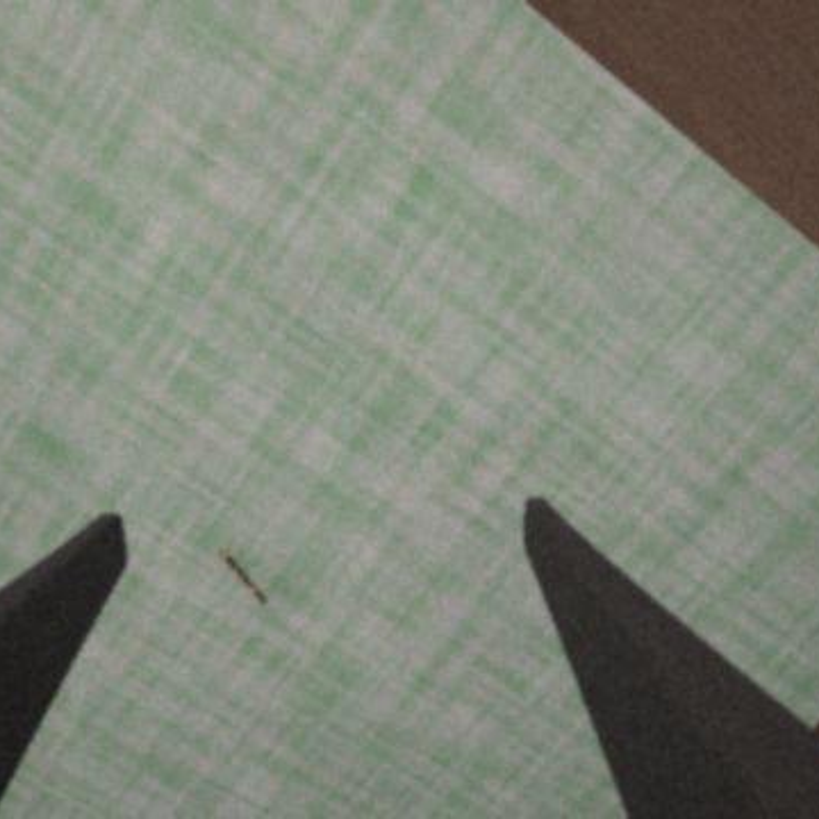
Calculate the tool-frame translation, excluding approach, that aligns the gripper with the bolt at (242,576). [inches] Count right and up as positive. [-1.5, -2.7]
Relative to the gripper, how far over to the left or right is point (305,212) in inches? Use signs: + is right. -0.4
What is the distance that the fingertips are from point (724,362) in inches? 6.5
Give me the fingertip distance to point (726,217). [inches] 6.8
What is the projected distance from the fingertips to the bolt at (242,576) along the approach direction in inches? 4.1
